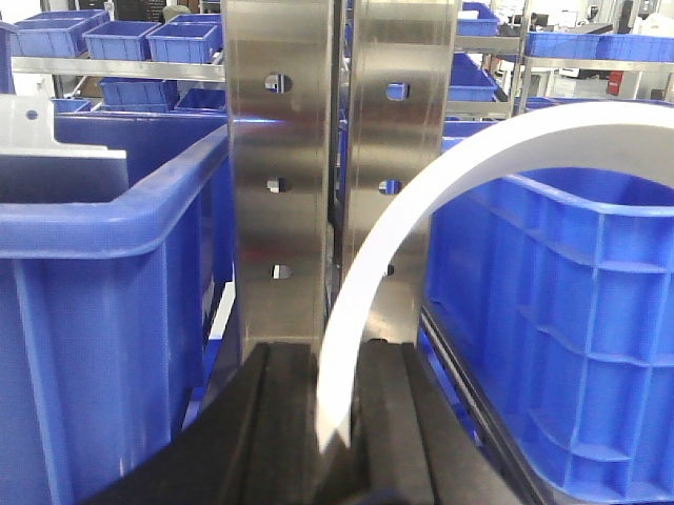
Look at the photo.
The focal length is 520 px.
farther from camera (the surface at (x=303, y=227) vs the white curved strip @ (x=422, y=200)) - the surface at (x=303, y=227)
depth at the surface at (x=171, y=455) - 7.5 centimeters
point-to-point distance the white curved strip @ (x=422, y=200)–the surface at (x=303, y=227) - 14.7 centimeters
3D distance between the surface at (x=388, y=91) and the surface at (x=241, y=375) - 17.7 centimeters
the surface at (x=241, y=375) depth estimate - 9.8 centimeters
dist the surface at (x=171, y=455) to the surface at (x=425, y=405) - 4.1 centimeters
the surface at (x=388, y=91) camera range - 24.2 centimeters
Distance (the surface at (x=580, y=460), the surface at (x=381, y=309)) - 13.3 centimeters
